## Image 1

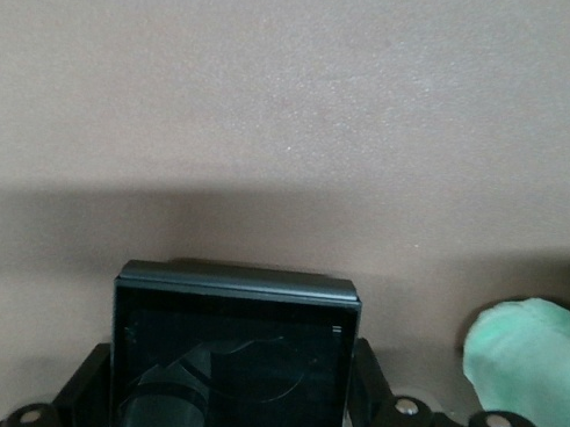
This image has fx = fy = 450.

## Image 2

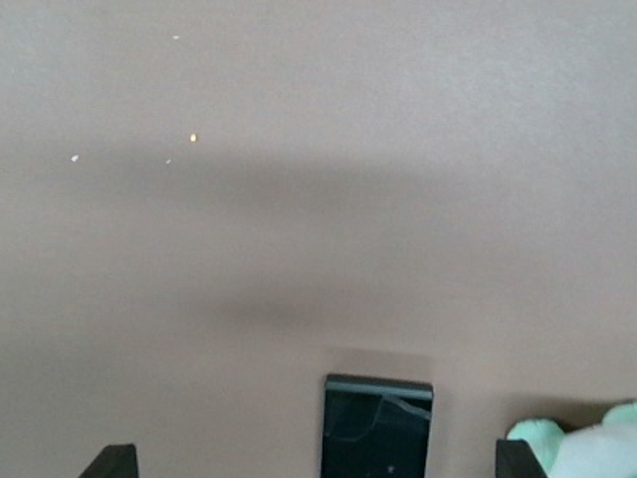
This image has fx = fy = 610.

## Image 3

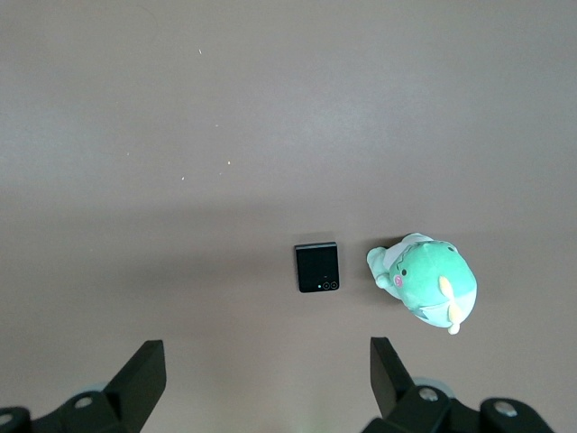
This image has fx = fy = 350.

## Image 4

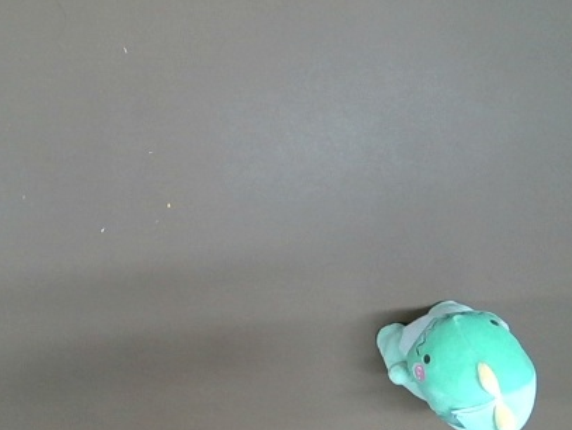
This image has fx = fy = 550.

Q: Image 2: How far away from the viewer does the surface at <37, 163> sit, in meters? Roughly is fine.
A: 0.41 m
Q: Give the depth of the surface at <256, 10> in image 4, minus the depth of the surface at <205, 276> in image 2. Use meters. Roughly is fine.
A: 0.20 m
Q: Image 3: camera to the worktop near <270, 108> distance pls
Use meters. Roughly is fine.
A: 0.56 m
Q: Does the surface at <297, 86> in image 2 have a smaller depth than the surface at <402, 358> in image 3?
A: yes
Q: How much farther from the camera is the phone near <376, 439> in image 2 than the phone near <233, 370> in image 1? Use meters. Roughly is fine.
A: 0.26 m
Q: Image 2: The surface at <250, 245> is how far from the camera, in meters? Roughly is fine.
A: 0.39 m
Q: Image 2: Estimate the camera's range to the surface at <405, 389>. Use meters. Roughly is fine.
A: 0.39 m
